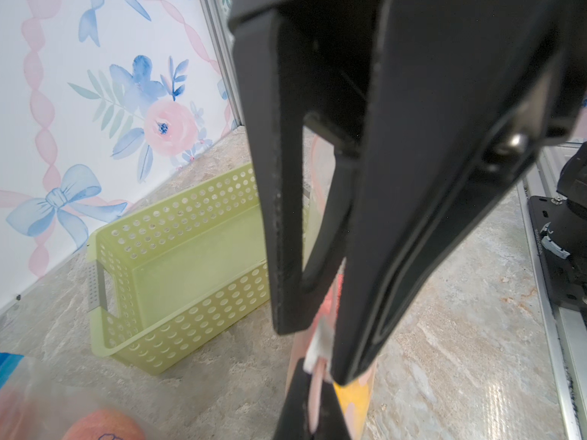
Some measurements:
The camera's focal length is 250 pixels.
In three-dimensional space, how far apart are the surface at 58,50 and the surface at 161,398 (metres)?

About 0.528 m.

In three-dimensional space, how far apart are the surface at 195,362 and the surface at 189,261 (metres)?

About 0.156 m.

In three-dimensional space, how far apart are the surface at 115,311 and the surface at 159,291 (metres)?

About 0.078 m.

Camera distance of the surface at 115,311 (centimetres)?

31.4 cm or so.

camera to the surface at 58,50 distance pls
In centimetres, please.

45.0 cm, roughly.

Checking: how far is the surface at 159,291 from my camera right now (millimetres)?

I'd say 391 mm.

